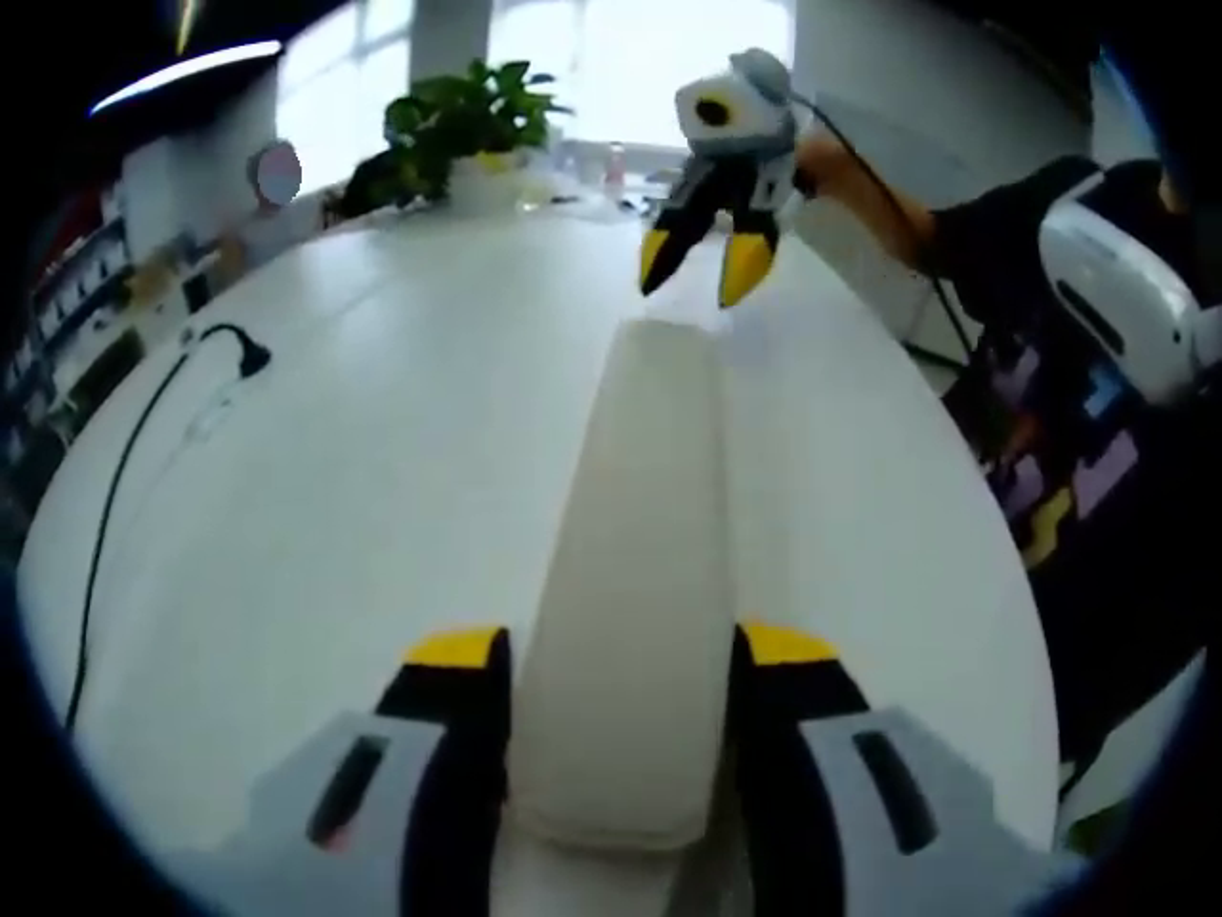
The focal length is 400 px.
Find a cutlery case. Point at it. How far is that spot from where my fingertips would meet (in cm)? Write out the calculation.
Where the fingertips would meet: at (613, 608), depth ≈ 12.4 cm
Cutlery case: at (631, 612), depth ≈ 10.2 cm
Forward = object depth - fingertip depth = 10.2 - 12.4 = -2.2 cm
Right of the fingertips ≈ 0.5 cm
Down from the fingertips ≈ -0.8 cm
Total distance = √(forward² + right² + down²) = √((-2.2)² + 0.5² + (-0.8)²) = 2.4 cm
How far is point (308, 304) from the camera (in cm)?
34.3
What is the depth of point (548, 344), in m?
0.263
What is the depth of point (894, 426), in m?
0.224
